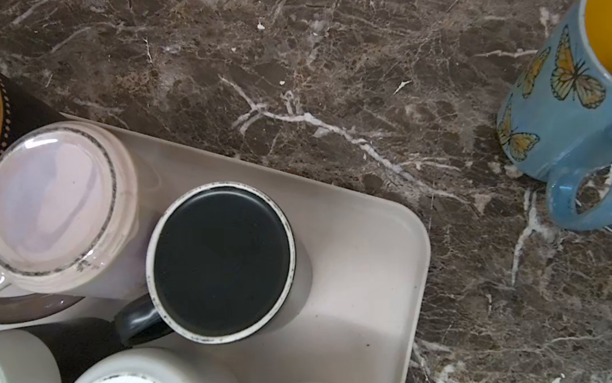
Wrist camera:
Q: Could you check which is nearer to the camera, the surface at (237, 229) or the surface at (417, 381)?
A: The surface at (237, 229), by the look of it.
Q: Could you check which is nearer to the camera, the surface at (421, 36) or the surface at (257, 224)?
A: The surface at (257, 224), by the look of it.
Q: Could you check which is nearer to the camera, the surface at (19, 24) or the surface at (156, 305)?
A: The surface at (156, 305), by the look of it.
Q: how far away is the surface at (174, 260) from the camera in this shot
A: About 19.9 centimeters.
